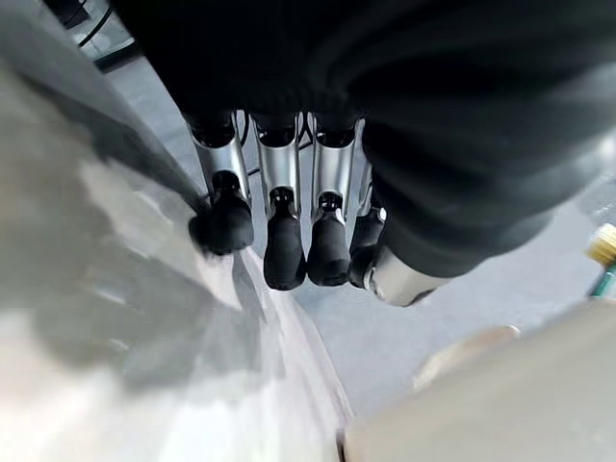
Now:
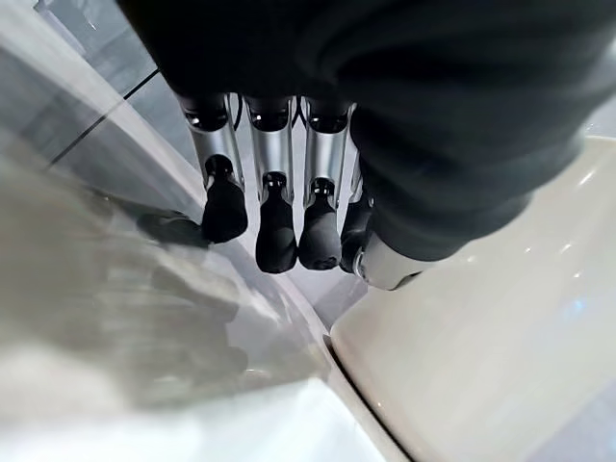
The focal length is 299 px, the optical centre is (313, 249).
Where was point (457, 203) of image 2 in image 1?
on the gripper
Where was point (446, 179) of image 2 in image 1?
on the gripper
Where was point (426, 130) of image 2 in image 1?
on the gripper
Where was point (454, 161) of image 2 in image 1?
on the gripper
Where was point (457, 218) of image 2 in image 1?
on the gripper
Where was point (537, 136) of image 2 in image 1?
on the gripper
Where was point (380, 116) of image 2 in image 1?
on the gripper
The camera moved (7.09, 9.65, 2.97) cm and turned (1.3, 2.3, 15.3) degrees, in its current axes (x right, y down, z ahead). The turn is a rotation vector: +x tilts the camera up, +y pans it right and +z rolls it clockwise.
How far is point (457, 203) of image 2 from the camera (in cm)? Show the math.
Same point in image 1: it moves with the camera, so can't triangulate
Depth ~ 6.5 cm
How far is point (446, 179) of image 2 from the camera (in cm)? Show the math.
Same point in image 1: it moves with the camera, so can't triangulate
Depth ~ 6.2 cm
